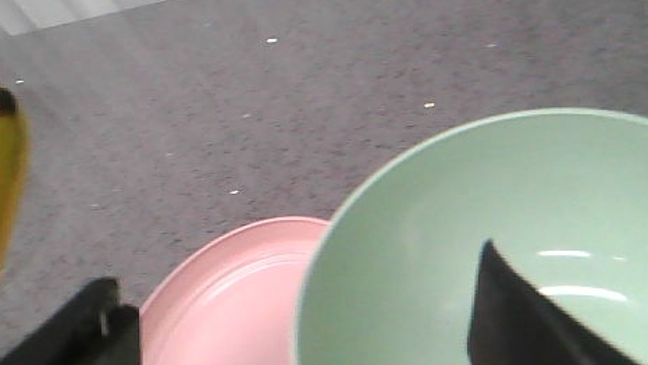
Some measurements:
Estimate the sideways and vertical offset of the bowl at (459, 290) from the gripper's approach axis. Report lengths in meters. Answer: It's 0.088 meters to the right and 0.135 meters down in the gripper's frame.
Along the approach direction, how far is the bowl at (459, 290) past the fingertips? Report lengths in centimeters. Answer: That'd be 21.6 centimeters.
